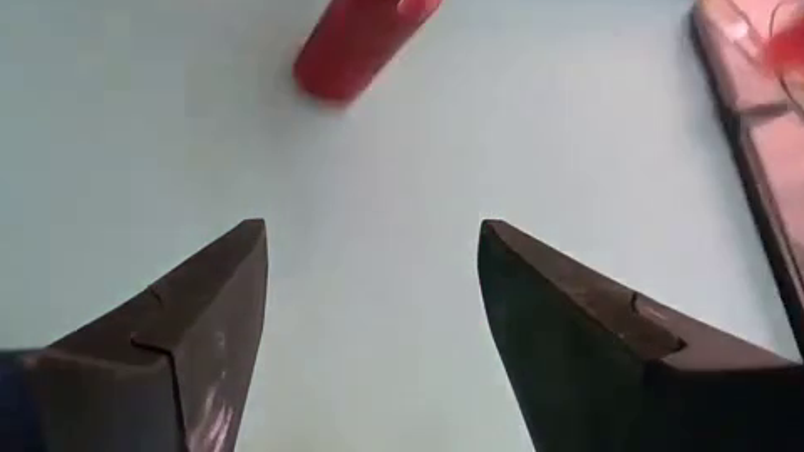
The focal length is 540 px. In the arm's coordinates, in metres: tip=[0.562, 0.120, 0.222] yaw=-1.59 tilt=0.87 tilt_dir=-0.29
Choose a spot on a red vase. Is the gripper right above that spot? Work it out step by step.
Red vase: pixel (360, 25)
Spot straight below the gripper: (222, 360)
Error right in the image ≈ 0.049 m
Error up in the image ≈ 0.169 m
Image right, in the arm's axes = (cos(yaw), sin(yaw)) = (cos(-1.59), sin(-1.59)) = (-0.019, -1.000)
Image up, in the arm's axes = (-sin(yaw), cos(yaw)) = (1.000, -0.019)
Move = error right × image right + error up × image up = 0.049 × (-0.019, -1.000) + 0.169 × (1.000, -0.019) = (0.168, -0.052) m
Goal = tip + move = (0.562, 0.120) + (0.168, -0.052) = (0.730, 0.068) m
Distance to move = √(0.168² + (-0.052)²) = 0.176 m
Lined up (within 0.02 m)? 0.176 ≥ 0.02, so no
